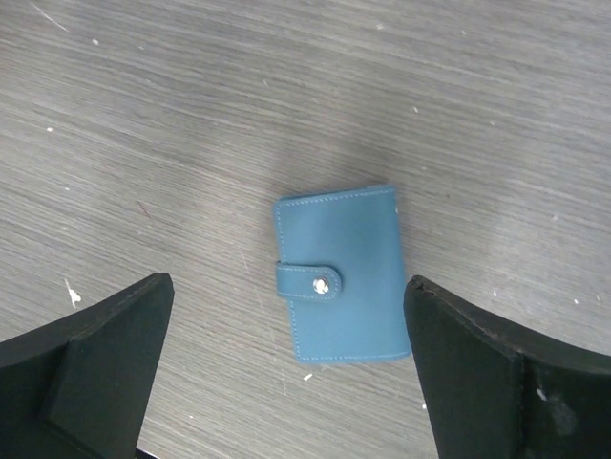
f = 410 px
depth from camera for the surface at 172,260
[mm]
About 293 mm.
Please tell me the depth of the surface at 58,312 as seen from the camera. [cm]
It's about 31.7 cm away.
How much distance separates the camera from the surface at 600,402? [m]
It's about 0.054 m away.
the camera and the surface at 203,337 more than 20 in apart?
No
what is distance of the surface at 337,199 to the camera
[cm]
Roughly 24.5 cm from the viewpoint.
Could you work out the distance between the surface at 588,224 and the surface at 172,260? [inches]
They're about 10.4 in apart.
